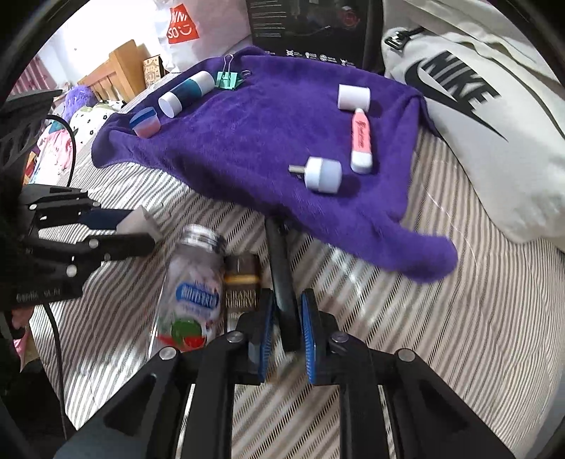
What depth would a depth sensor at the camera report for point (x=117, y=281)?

13.8 centimeters from the camera.

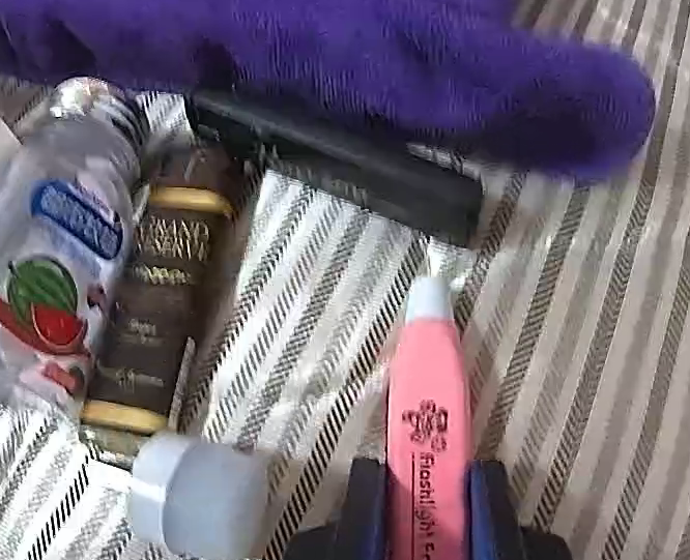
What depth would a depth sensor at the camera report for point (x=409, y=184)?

13.8 centimeters from the camera.

